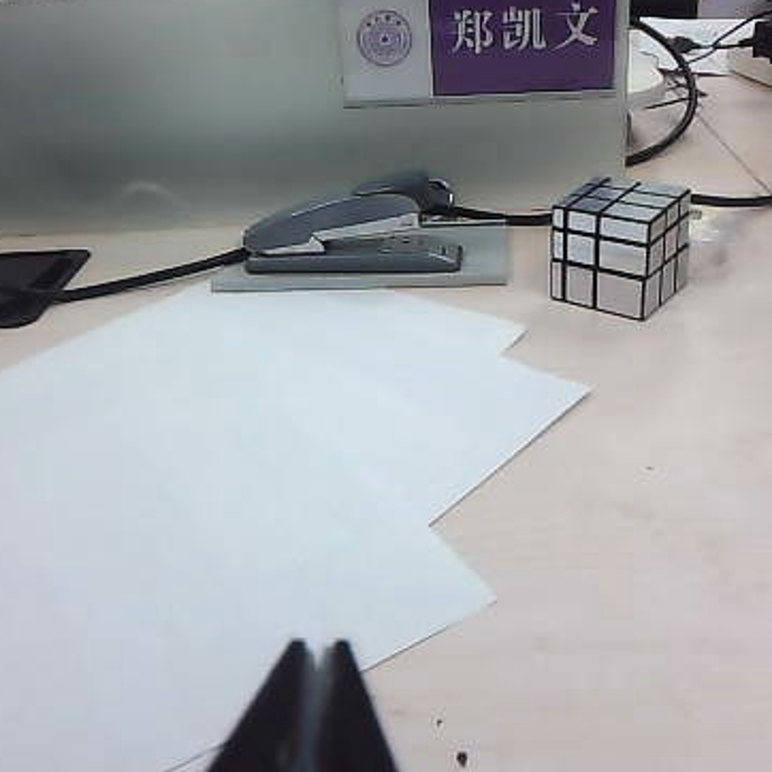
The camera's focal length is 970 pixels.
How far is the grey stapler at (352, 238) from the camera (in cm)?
58.7
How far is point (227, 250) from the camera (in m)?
0.648
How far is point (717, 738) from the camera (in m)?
0.282
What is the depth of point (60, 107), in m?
0.663
